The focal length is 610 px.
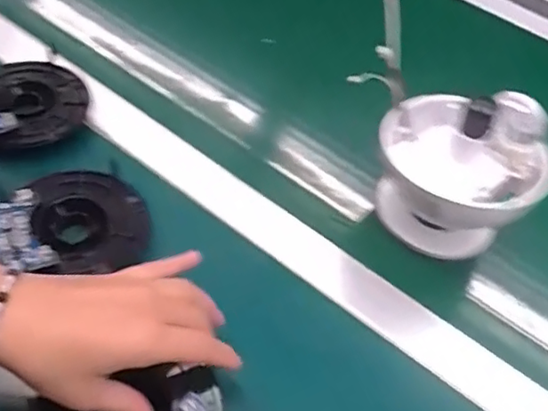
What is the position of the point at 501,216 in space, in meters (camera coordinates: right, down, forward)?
(0.155, 0.008, 0.416)

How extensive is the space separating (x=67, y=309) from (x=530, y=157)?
327 millimetres

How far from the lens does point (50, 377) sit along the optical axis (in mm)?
292

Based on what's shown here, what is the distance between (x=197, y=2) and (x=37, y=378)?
91.9cm

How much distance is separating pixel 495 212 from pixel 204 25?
0.862m

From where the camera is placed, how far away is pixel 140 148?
50.5 cm

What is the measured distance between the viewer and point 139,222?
1.416 ft

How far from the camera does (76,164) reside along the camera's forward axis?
0.458 m

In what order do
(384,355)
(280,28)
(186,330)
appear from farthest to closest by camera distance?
(280,28) > (384,355) > (186,330)

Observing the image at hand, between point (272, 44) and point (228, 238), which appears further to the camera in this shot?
point (272, 44)

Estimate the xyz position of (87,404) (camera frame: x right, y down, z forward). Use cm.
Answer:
(-9.5, 10.1, 30.8)

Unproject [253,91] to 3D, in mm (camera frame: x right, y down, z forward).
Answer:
(-44, -252, 1336)

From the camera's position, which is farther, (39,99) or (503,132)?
(39,99)

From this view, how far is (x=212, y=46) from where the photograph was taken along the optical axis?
3.919 ft

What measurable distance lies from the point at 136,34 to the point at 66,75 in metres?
0.637

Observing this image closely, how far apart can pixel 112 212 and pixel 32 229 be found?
2.19 inches

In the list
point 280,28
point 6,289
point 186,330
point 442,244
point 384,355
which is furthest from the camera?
point 280,28

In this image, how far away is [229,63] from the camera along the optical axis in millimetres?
1250

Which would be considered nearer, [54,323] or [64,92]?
[54,323]

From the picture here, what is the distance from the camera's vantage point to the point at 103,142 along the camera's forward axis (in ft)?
1.588

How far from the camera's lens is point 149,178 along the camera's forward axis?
0.482 m

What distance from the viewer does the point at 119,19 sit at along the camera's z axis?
106.3 centimetres

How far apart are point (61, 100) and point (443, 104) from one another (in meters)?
0.306
